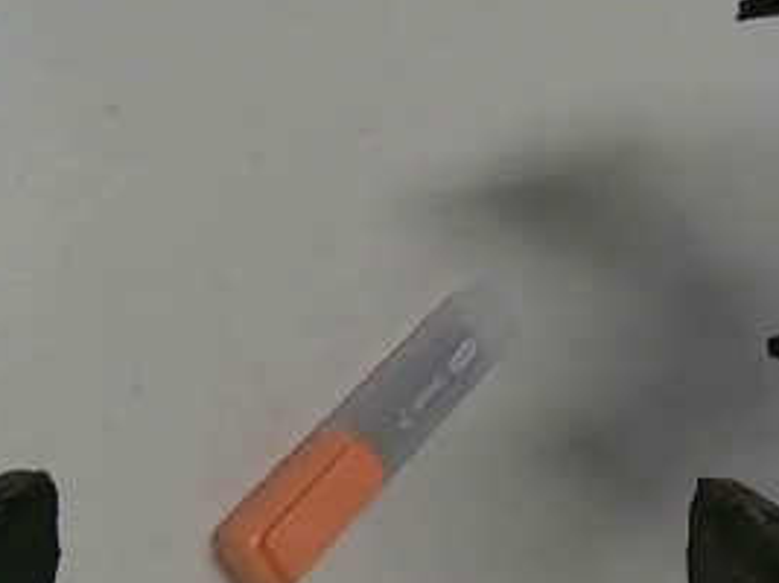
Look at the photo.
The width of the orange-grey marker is 23 millimeters.
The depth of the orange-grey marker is 291 millimeters.
